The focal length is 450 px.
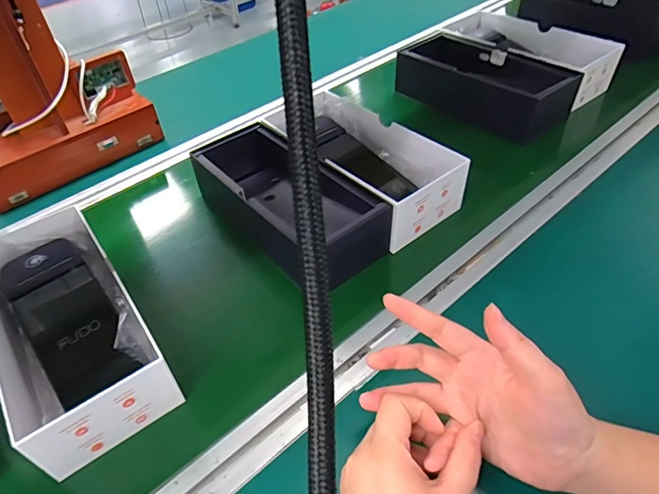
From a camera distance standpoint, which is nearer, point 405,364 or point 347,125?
point 405,364

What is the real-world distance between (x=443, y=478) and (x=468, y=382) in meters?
0.070

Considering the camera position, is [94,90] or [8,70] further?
[94,90]

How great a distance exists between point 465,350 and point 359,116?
0.394 metres

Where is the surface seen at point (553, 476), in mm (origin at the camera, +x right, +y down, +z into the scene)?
(145, 150, 307)

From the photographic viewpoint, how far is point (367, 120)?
0.619 meters

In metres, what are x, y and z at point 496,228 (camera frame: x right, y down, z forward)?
(0.201, -0.022, 0.563)

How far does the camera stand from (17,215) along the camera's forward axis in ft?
2.002

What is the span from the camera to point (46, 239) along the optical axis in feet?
1.583

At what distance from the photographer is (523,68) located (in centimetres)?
71.7

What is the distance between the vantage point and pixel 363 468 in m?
0.290

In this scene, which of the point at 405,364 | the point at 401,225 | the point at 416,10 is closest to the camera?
the point at 405,364

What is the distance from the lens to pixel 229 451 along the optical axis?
36.4cm

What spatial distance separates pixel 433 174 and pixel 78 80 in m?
0.519

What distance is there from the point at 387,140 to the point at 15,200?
527 millimetres

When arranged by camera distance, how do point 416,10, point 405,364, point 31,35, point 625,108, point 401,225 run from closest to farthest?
point 405,364
point 401,225
point 31,35
point 625,108
point 416,10

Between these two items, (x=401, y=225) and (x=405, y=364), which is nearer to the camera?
(x=405, y=364)

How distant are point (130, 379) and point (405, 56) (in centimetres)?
65.2

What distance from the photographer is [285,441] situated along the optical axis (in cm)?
36.7

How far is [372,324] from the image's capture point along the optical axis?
0.433m

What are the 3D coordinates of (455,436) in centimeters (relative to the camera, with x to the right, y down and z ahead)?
(8.4, 12.8, 31.2)

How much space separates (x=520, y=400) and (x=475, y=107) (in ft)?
1.696

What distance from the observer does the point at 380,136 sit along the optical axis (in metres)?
0.616
